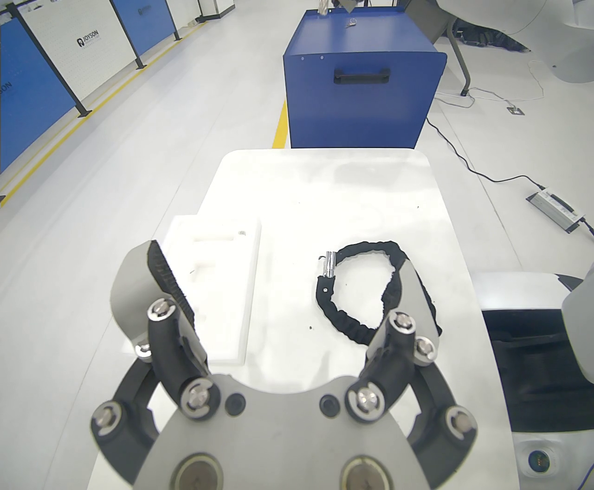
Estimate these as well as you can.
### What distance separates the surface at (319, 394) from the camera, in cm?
The z-distance from the camera to the surface at (319, 394) is 6.1 cm.

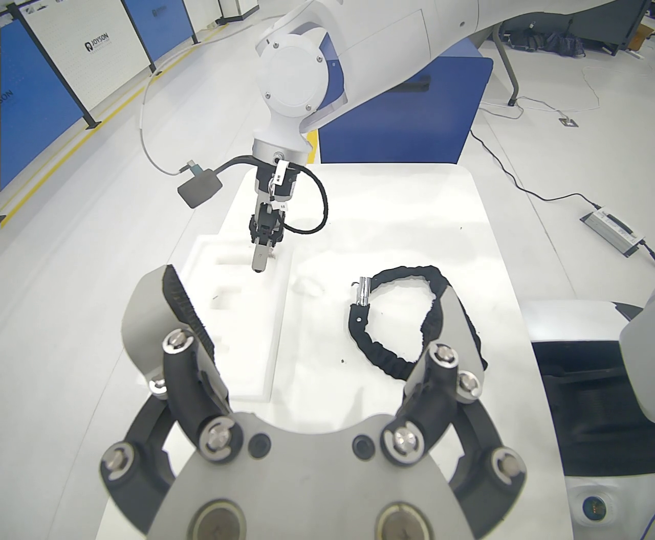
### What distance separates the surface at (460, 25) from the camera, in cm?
The z-distance from the camera to the surface at (460, 25) is 22.2 cm.

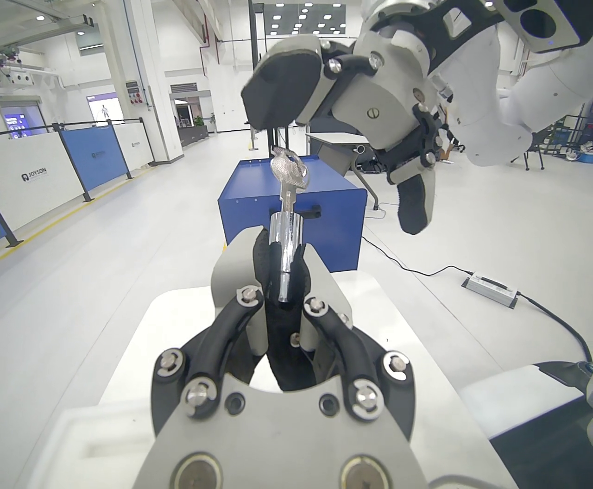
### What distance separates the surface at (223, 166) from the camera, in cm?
The z-distance from the camera to the surface at (223, 166) is 479.0 cm.

